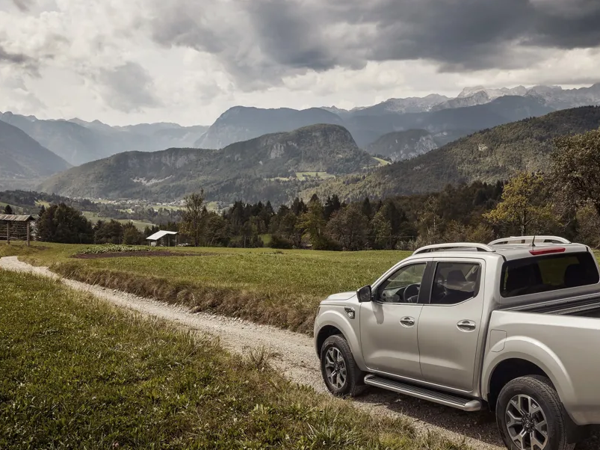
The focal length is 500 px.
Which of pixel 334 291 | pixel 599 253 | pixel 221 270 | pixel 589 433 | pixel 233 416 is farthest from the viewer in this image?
pixel 599 253

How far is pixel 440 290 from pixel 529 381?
202cm

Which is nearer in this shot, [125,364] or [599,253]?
[125,364]

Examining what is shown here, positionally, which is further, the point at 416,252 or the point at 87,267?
the point at 87,267

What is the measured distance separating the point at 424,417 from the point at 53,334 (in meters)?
7.67

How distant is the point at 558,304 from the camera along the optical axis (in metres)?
6.26

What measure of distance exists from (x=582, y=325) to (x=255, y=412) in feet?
13.2

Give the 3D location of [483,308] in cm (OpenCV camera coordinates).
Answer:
(231, 105, 606)

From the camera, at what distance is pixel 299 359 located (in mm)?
11290

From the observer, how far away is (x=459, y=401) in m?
6.23

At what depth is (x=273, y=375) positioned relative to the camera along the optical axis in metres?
8.83

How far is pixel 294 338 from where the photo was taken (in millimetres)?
13527

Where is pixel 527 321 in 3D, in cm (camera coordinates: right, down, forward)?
(255, 109, 535)

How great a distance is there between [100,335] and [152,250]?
4517 centimetres

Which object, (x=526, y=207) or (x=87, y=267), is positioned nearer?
(x=87, y=267)

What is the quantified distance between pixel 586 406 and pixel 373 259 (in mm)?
39731

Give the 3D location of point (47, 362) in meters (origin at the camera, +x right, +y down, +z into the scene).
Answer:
(-3.95, 2.21, 8.71)

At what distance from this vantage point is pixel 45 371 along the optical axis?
8203 millimetres

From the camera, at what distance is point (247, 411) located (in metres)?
6.59

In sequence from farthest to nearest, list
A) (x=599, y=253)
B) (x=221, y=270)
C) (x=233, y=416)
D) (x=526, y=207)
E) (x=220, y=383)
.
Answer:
(x=526, y=207) > (x=599, y=253) > (x=221, y=270) > (x=220, y=383) > (x=233, y=416)

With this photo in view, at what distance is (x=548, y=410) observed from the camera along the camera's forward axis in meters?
5.01

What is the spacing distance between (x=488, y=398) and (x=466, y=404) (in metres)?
0.29

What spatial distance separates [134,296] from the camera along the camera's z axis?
927 inches
